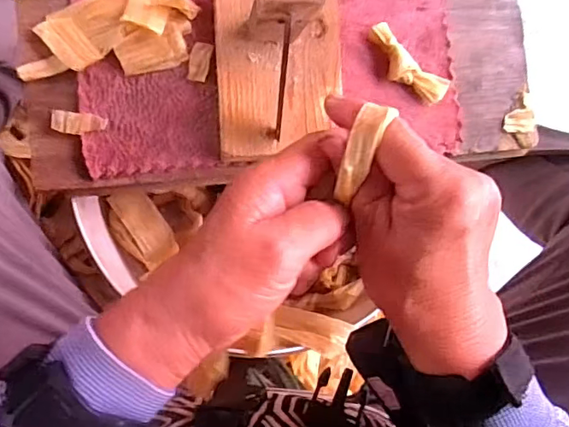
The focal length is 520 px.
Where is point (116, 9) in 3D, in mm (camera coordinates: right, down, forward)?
(-121, -147, 377)

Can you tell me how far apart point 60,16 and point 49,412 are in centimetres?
27.9

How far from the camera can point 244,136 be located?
373mm

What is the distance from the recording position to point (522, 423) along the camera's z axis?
0.855 feet

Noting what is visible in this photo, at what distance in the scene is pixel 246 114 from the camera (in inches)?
14.70

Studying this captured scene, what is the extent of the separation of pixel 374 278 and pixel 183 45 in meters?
0.230

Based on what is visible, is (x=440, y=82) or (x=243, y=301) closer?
(x=243, y=301)

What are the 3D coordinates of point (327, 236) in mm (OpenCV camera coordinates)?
(20, 11, 244)

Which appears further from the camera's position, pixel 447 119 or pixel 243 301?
pixel 447 119

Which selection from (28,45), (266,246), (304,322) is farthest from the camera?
(304,322)

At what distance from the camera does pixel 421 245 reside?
0.781 ft

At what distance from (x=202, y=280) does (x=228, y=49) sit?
21.1cm

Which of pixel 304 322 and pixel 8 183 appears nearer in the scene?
pixel 8 183

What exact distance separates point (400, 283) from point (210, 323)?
0.092 metres

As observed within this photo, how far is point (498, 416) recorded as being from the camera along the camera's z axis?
263mm

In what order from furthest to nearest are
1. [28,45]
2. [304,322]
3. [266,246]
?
[304,322] > [28,45] > [266,246]

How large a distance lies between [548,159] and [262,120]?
0.279 meters

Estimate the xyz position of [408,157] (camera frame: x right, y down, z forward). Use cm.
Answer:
(5.6, -2.5, 23.7)

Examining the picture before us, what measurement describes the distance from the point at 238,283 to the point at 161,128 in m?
0.196

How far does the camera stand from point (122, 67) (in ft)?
1.229

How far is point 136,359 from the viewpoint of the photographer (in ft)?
0.754

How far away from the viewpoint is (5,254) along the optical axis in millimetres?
335

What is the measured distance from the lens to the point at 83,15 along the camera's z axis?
0.376 m
